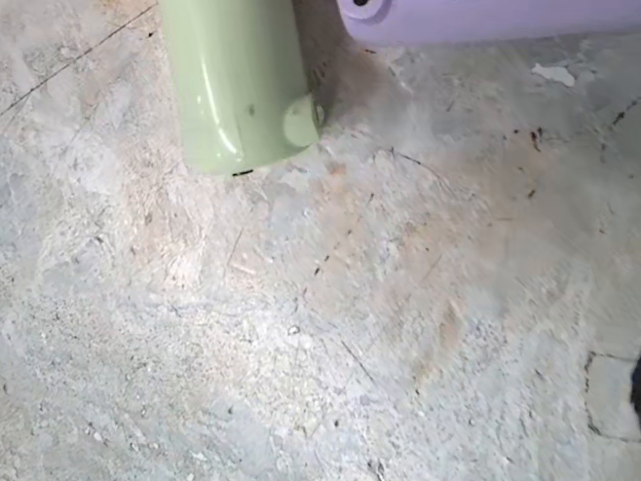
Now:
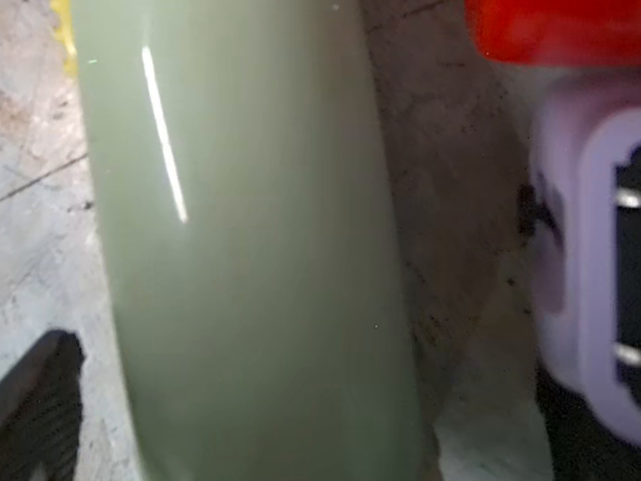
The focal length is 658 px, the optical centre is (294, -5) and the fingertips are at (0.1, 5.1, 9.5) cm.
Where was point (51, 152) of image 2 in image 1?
[131, 10]
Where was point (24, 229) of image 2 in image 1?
[116, 53]
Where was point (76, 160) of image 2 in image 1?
[144, 11]
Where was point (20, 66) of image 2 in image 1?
out of view
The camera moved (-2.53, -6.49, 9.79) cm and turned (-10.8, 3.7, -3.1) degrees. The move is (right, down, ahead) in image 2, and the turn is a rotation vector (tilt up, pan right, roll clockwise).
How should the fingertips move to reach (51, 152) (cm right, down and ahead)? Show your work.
Match in image 1: (131, 10)
Lens distortion: small
Corrected for the turn = (131, 10) rotated by (10.8, -3.7, 3.1) degrees = (85, -126)
Shift in y = -126 - 152 = -278 px
Pixels from centre = -126 - (-5) = -121 px
Depth = (focal length * move down - pixels from centre * move ahead) / shift = (658 * (-6.49) - (-121) * 9.79) / (-278) = (-4270.42 - (-1184.59)) / (-278) = -3085.83 / (-278) = 11.1 cm
Right of the camera = (x - centre x) * depth / focal length = (51 - 294) * 11.1 / 658 = -4.1 cm
Down from the camera = (y - centre y) * depth / focal length = (152 - (-5)) * 11.1 / 658 = 2.6 cm
From the fingertips = (right, down, depth) - fingertips = (-4.1, 2.6, 11.1) - (0.1, 5.1, 9.5) = (-4.2, -2.5, 1.6) cm
If I closed now, would that point be between the fingertips? no
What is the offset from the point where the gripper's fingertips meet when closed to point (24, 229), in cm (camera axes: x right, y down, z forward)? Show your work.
Match in image 1: (116, 53)
Lens distortion: small
Corrected for the turn = (116, 53) rotated by (10.8, -3.7, 3.1) degrees = (69, -83)
Shift in y = -83 - 229 = -312 px
Pixels from centre = -83 - (-5) = -78 px
Depth = (focal length * move down - pixels from centre * move ahead) / shift = (658 * (-6.49) - (-78) * 9.79) / (-312) = (-4270.42 - (-763.62)) / (-312) = -3506.8 / (-312) = 11.2 cm
Right of the camera ≈ -4.6 cm
Down from the camera ≈ 3.7 cm
From the fingertips = (right, down, depth) - fingertips = (-4.6, 3.7, 11.2) - (0.1, 5.1, 9.5) = (-4.7, -1.4, 1.7) cm
If I closed now, would that point be between the fingertips? no
